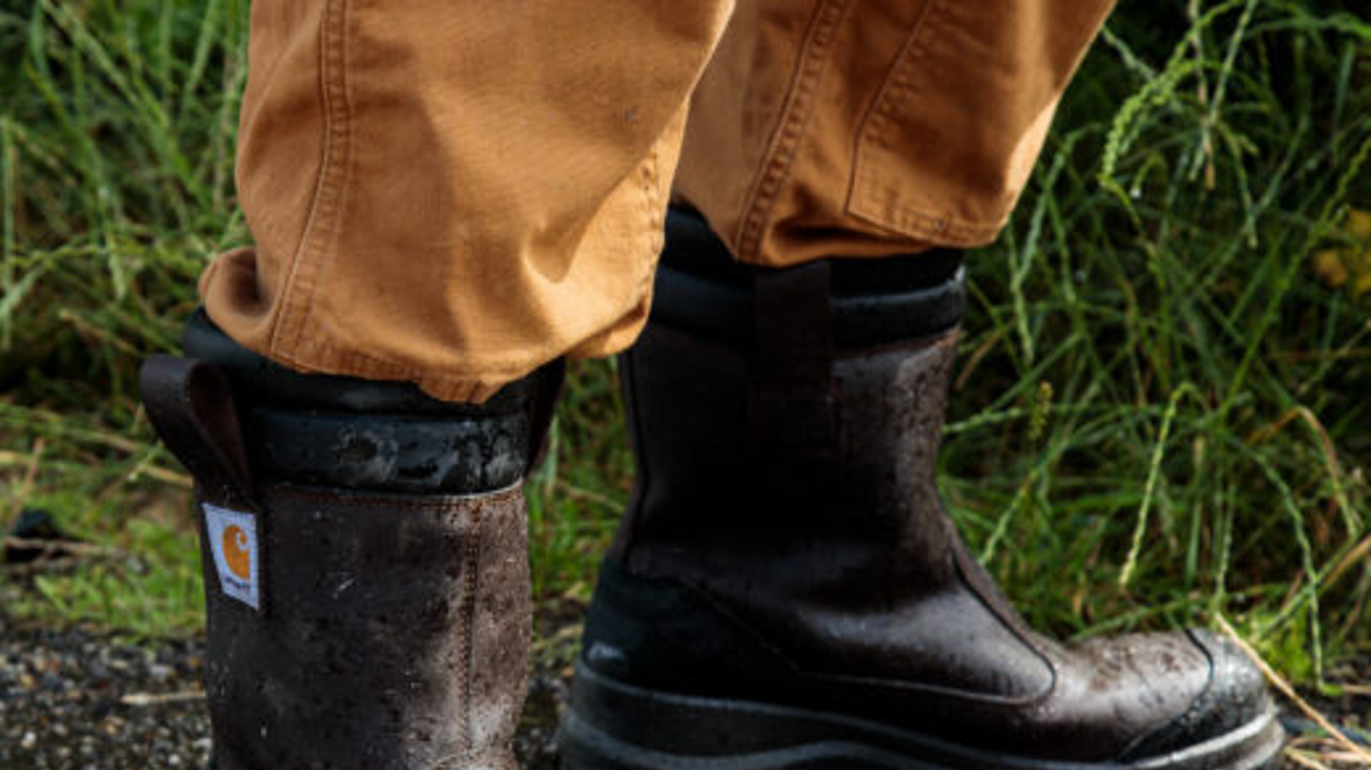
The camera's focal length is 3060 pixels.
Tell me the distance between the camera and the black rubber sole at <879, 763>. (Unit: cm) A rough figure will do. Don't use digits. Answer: one hundred thirty-seven centimetres
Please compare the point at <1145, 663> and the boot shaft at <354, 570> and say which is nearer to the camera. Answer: the boot shaft at <354, 570>
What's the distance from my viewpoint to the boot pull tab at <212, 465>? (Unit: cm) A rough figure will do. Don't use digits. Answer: one hundred ten centimetres
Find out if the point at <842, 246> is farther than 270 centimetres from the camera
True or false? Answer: false
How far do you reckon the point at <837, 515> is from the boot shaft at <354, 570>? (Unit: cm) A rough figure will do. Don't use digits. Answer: thirty-two centimetres
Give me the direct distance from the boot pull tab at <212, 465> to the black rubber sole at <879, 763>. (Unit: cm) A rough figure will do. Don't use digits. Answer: forty-one centimetres
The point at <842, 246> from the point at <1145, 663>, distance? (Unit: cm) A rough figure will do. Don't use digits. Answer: twenty-five centimetres
